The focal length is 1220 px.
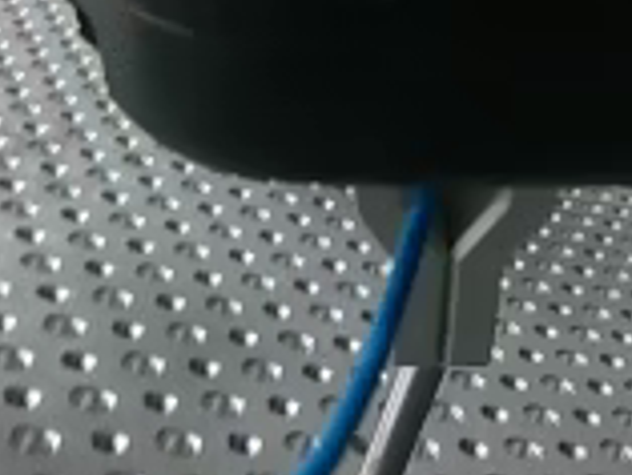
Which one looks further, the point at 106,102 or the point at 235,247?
the point at 106,102

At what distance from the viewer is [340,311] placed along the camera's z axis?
31.7 centimetres

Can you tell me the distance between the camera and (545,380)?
0.319 meters

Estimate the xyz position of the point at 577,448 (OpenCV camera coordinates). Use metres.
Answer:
(0.062, 0.050, 0.289)

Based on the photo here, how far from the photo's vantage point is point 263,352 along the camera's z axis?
0.285m

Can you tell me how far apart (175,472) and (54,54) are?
0.778 ft

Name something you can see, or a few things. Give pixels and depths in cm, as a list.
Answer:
- thin post [380,468]: 22.2 cm

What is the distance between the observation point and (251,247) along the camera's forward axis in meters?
0.336

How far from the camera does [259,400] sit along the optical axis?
26.5 cm

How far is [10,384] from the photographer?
0.242m

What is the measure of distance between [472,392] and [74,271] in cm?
10.1

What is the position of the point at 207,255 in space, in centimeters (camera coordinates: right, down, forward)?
(-2.9, 0.5, 32.4)

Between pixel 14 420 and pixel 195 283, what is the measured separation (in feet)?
0.269

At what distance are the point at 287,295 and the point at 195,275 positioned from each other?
0.080 ft

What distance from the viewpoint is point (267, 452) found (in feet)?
0.811

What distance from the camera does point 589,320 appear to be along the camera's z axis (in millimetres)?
361
